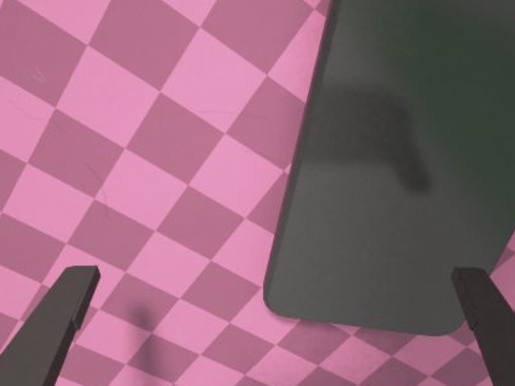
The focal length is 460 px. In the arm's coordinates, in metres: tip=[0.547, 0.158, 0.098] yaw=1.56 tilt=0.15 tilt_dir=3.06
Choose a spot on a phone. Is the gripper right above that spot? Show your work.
Phone: pixel (449, 92)
Spot straight below the gripper: (277, 210)
Gap right in the picture ≈ 0.045 m
Gap up in the picture ≈ 0.040 m
Picture right, in the arm's axes = (cos(yaw), sin(yaw)) = (cos(1.56), sin(1.56)) = (0.011, 1.000)
Picture up, in the arm's axes = (-sin(yaw), cos(yaw)) = (-1.000, 0.011)
Move = gap right × picture right + gap up × picture up = 0.045 × (0.011, 1.000) + 0.040 × (-1.000, 0.011) = (-0.040, 0.045) m
Target = tip + move = (0.547, 0.158) + (-0.040, 0.045) = (0.507, 0.203) m
Length of the move = √((-0.040)² + 0.045²) = 0.060 m
Lined up (within 0.02 m)? 0.060 ≥ 0.02, so no
